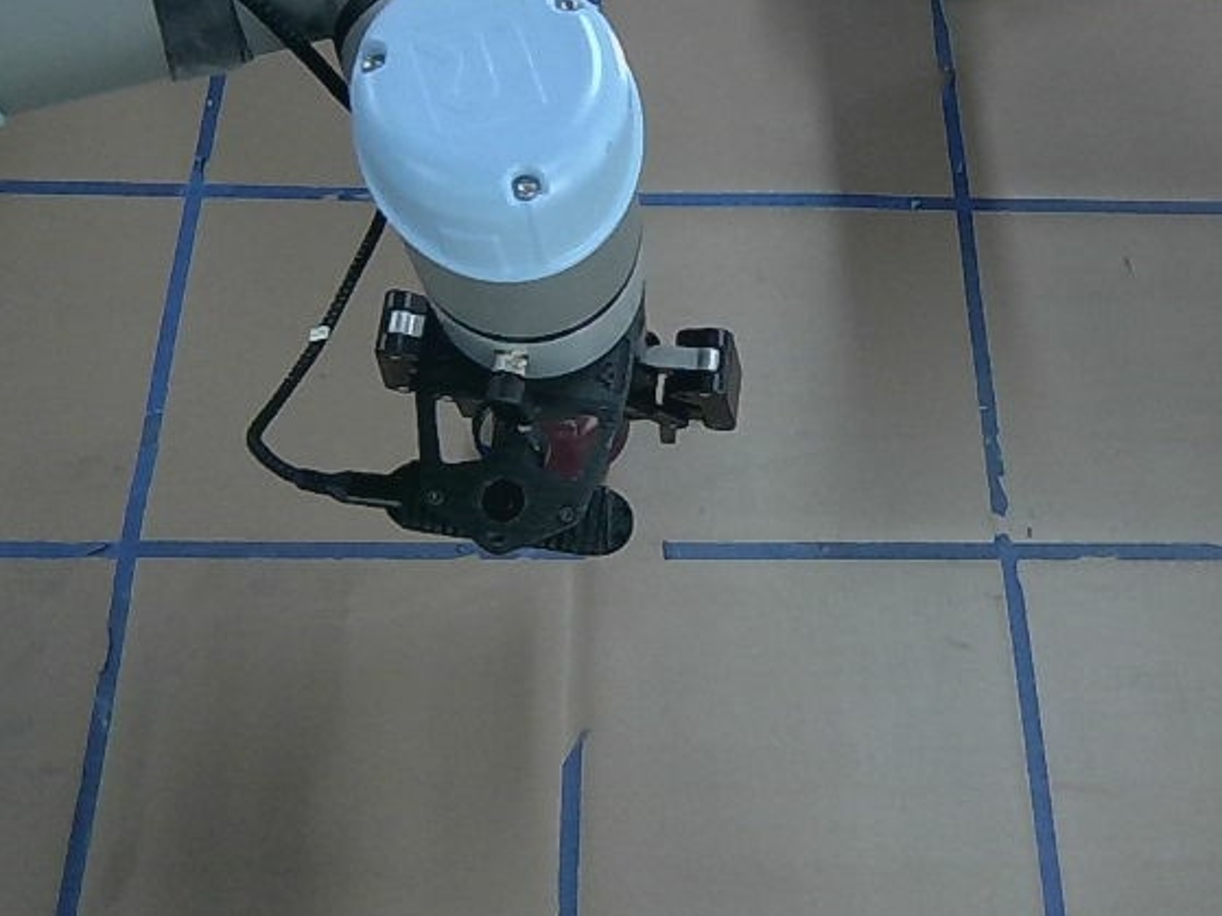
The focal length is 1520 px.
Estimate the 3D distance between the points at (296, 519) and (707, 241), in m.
0.299
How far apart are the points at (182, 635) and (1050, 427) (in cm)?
50.5
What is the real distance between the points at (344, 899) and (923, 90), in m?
0.615
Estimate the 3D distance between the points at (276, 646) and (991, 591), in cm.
39.4
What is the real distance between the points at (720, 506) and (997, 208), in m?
0.279
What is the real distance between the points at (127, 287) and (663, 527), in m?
0.360
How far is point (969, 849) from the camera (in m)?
0.782
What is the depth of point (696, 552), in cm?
85.7
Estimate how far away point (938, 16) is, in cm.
105.7
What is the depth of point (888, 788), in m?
0.798
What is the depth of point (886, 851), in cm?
77.8
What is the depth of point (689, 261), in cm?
95.0
